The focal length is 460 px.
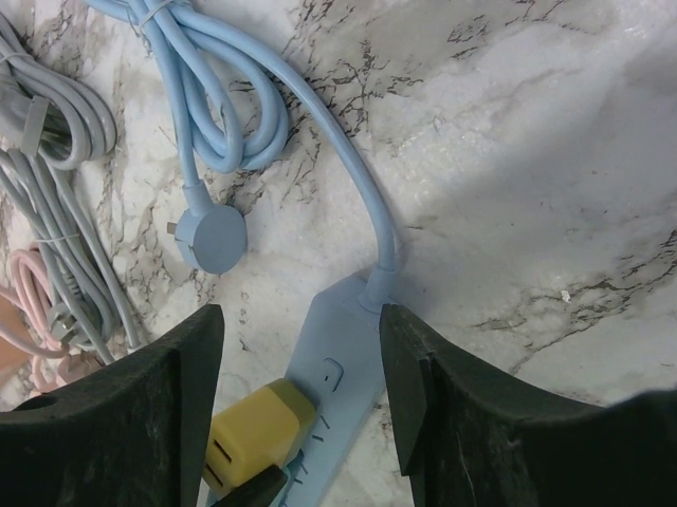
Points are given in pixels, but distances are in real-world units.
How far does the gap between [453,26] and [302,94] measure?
0.064 m

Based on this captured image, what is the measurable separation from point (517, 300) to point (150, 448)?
145 mm

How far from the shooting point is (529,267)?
17.4 cm

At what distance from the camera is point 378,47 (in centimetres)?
17.7

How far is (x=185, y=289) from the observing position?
29.7 centimetres

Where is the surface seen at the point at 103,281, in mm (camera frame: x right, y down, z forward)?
(-182, 22, 346)

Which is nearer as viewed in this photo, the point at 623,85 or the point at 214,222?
the point at 623,85

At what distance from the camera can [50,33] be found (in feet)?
0.938

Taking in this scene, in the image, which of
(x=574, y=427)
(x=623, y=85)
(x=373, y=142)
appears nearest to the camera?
(x=574, y=427)

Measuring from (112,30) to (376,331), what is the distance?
8.78 inches

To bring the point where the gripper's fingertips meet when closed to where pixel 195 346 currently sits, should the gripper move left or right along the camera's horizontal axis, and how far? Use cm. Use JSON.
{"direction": "left", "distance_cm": 2.3}

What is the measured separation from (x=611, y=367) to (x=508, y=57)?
117 mm

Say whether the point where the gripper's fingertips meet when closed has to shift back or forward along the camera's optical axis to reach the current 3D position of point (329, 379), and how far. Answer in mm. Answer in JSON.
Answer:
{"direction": "forward", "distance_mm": 62}

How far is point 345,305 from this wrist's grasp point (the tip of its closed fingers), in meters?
0.047

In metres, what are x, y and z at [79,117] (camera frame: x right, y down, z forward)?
(-0.155, -0.082, 0.269)

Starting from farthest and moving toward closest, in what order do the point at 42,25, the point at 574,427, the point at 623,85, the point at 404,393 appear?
the point at 42,25
the point at 623,85
the point at 404,393
the point at 574,427

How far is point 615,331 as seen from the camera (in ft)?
0.543

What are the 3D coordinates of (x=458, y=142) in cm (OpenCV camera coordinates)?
(4.5, -4.2, 17.3)

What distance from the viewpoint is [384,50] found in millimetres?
176

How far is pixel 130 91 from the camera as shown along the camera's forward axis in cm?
26.3

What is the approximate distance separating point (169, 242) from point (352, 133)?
0.508 feet

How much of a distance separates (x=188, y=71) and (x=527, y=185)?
15.4cm

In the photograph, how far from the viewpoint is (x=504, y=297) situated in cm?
18.4

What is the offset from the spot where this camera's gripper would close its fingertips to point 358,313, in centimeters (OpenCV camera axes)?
(2.0, 0.6, 4.3)

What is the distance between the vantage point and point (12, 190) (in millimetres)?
299

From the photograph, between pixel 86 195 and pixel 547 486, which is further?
pixel 86 195

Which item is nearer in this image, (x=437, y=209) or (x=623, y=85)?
(x=623, y=85)
